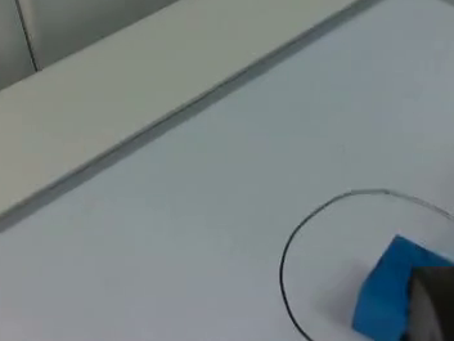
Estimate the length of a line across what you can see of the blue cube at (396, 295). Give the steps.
Real size ≈ 6.6 cm
Endpoints: (369, 337), (426, 250)
Apparent size = √((426 − 369)² + (337 − 250)²) = 104 px
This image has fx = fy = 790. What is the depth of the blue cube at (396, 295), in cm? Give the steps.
Depth = focal length × real size / apparent size = 790 × 6.6 / 104 = 50.1 cm
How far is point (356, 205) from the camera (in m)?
0.576
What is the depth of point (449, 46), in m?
0.686
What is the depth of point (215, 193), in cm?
59.5
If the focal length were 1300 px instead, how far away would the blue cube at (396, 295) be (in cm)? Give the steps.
Depth = focal length × real size / apparent size = 1300 × 6.6 / 104 = 82.5 cm
